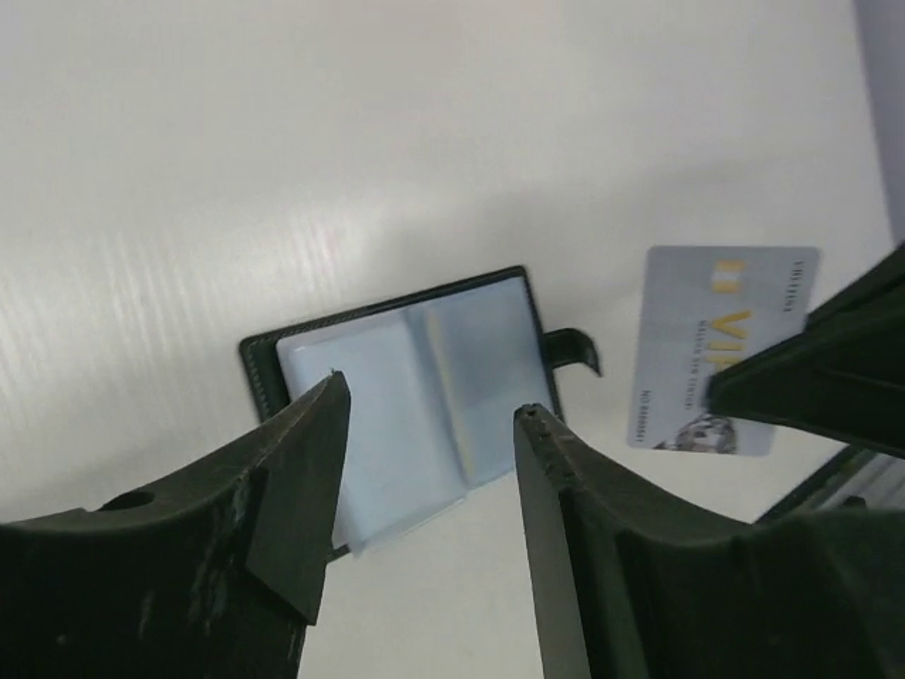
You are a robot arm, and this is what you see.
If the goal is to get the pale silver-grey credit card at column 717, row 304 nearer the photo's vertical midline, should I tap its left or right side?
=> right
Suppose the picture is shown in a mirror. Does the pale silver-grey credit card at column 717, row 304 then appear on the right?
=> no
